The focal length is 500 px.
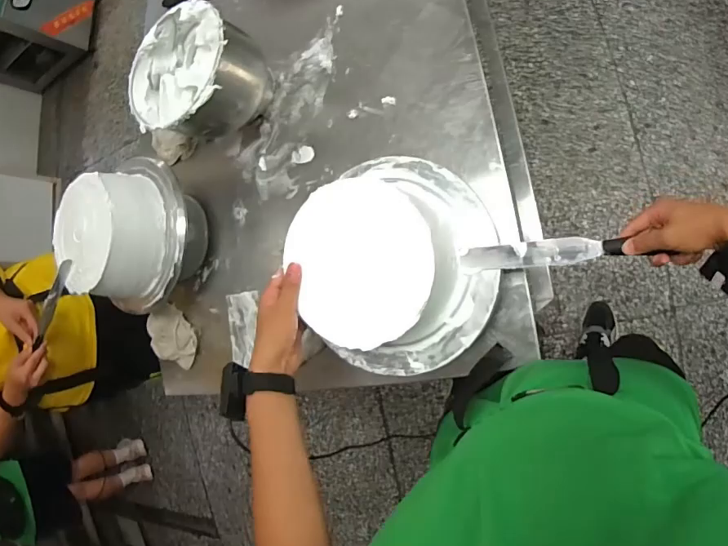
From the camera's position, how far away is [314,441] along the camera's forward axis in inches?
65.98

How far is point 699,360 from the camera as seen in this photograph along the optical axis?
1.17 metres

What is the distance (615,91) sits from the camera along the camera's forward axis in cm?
125.8

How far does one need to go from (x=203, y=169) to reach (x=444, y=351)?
2.012ft

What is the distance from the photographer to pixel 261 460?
50.5 cm

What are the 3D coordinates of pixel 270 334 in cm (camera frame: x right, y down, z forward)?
(-11.2, 7.4, 59.1)

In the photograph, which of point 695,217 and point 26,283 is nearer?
point 695,217

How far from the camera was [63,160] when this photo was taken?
2.19 meters

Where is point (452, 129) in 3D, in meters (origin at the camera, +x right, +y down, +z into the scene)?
(0.134, -0.219, 0.738)

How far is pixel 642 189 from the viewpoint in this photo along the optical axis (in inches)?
48.54

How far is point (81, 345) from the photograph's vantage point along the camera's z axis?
0.99 m

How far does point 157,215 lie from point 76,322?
40.5 cm

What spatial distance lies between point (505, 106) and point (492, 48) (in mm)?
171

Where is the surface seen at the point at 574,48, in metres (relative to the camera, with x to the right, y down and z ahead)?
(0.627, -0.677, 1.308)

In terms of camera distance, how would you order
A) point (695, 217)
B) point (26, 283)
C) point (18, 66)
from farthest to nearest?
point (18, 66) > point (26, 283) > point (695, 217)

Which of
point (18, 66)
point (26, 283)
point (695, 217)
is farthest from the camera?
point (18, 66)

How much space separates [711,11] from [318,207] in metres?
1.39

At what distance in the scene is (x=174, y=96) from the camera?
28.84 inches

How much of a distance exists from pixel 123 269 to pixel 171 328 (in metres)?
0.21

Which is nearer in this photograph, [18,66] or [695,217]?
[695,217]

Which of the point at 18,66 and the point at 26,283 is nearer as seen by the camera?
the point at 26,283

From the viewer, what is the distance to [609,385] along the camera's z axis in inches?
18.16

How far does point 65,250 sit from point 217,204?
311mm
